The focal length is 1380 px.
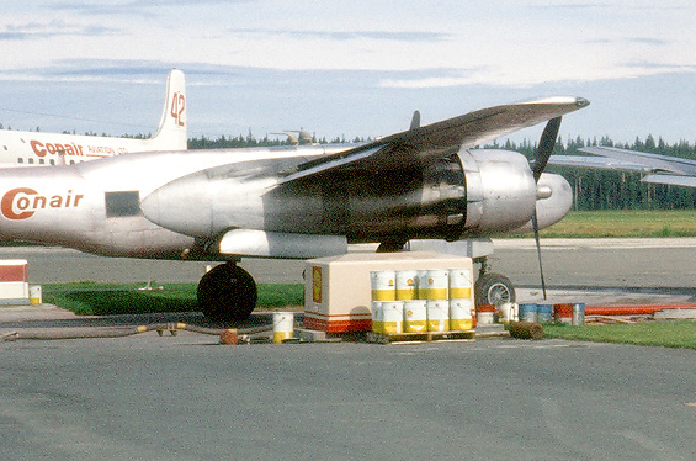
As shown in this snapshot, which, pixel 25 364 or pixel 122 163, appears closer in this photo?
pixel 25 364

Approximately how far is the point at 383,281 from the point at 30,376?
6.10 meters

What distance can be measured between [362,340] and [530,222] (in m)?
5.91

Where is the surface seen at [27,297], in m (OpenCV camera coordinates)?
(-6.88, 1.46, 30.95)

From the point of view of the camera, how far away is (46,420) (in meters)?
14.0

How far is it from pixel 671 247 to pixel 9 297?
34006 millimetres

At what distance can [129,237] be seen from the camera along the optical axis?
25.3 m

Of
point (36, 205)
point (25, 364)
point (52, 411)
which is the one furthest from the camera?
point (36, 205)

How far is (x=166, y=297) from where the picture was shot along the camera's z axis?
103 ft

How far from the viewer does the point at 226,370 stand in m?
18.1

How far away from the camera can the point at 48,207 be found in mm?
24521

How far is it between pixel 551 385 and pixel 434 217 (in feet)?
33.1

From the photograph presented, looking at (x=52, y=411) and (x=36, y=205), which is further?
(x=36, y=205)

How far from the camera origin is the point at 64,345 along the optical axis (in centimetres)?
2198

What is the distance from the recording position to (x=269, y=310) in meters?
29.0

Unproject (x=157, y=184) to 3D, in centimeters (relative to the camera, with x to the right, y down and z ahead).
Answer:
(-335, -81, 2510)

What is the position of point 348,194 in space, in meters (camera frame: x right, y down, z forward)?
(0.02, -0.66, 25.38)

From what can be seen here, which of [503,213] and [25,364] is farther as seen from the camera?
[503,213]

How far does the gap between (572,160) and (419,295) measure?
29.7 feet

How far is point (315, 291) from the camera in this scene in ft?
75.9

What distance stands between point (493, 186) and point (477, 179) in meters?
0.34

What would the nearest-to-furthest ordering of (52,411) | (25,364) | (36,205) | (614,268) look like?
(52,411) < (25,364) < (36,205) < (614,268)

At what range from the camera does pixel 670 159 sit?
3645 centimetres
